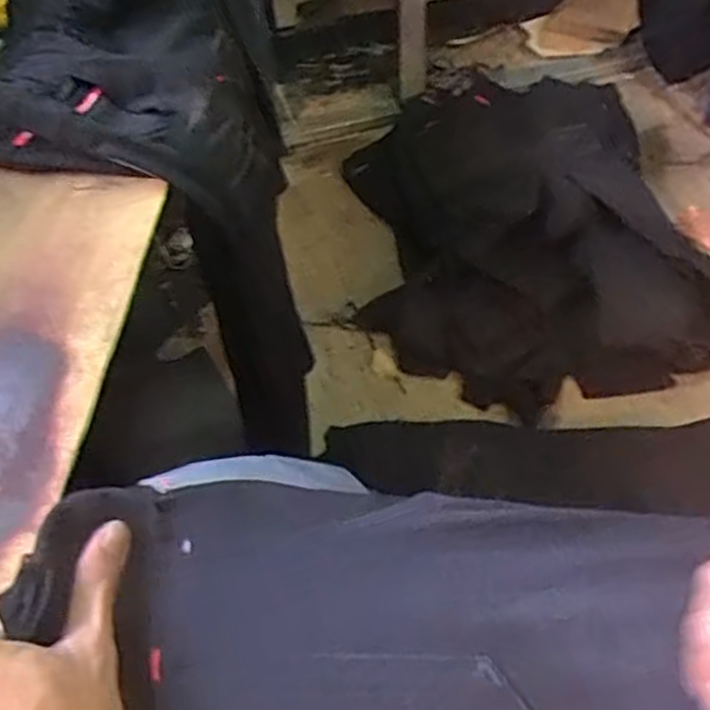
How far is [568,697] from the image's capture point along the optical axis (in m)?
0.330

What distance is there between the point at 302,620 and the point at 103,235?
0.350m

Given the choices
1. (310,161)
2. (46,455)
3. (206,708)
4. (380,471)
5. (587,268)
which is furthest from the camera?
(310,161)

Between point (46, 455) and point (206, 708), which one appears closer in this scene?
point (206, 708)

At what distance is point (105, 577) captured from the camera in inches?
13.45

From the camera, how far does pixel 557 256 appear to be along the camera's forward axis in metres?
1.537

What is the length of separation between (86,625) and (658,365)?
1.365 metres

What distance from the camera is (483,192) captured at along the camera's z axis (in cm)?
161.2

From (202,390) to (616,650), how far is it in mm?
1032

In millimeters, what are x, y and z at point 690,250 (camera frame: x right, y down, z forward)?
(663, -210, 1564)

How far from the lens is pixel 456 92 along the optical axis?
197.4cm

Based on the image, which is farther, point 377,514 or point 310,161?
point 310,161

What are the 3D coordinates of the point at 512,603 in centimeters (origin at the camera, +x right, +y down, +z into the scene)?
(6.9, 11.0, 35.3)

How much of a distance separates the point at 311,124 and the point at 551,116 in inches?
25.35

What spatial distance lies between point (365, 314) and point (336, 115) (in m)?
0.752

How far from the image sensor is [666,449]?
1.261m

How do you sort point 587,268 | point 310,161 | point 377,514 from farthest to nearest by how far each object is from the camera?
point 310,161
point 587,268
point 377,514

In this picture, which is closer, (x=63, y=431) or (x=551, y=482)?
(x=63, y=431)

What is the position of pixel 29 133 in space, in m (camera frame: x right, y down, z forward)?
(-0.275, -0.187, 0.612)

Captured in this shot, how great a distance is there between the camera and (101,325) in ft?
1.653

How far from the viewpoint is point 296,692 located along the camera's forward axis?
1.083 feet

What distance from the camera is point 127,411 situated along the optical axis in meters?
1.251

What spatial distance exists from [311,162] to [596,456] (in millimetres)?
1120
